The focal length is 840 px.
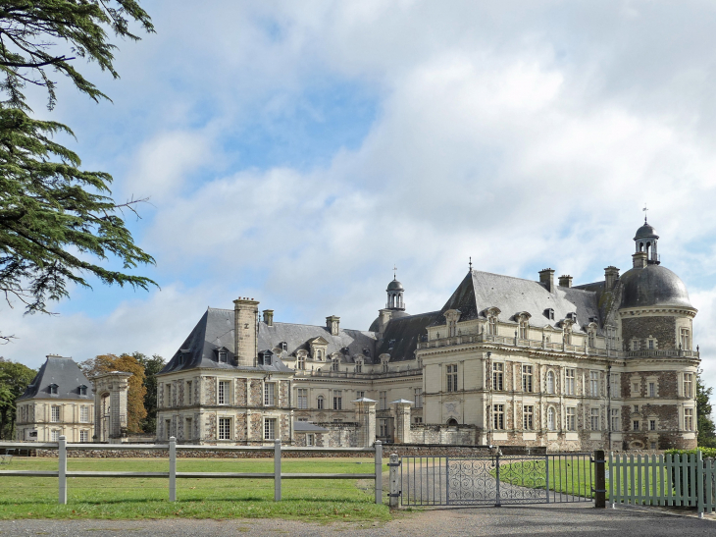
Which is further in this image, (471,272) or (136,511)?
(471,272)

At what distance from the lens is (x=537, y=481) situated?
22.5 metres

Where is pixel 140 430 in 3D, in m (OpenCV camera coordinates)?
(-18.60, 13.86, 71.69)

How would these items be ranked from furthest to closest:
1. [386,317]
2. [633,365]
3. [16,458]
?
[386,317] > [633,365] > [16,458]

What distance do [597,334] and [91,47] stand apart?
51.6 metres

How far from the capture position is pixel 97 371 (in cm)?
7756

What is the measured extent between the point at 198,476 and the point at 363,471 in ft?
37.7

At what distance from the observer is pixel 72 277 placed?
49.8 ft

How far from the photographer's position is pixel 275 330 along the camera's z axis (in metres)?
65.8

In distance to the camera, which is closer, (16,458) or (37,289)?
(37,289)

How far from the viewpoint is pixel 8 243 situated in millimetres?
13430

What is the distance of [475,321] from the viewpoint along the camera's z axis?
52938 millimetres

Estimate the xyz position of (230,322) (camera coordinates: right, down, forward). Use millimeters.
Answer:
(-7774, 3276, 50844)

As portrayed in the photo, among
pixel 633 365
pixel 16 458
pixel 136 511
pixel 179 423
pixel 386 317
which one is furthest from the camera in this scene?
pixel 386 317

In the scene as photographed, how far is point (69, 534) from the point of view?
36.2 ft

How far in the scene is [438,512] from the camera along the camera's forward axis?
14133mm

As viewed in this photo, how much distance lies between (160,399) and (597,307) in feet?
107

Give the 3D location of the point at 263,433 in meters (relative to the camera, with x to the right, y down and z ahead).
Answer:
(-5.52, 9.61, 48.84)

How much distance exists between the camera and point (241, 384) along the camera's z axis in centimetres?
4891

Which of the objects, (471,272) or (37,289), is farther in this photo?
(471,272)

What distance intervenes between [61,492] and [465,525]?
22.1ft

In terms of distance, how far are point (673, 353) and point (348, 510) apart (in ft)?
167

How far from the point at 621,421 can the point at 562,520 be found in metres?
51.0
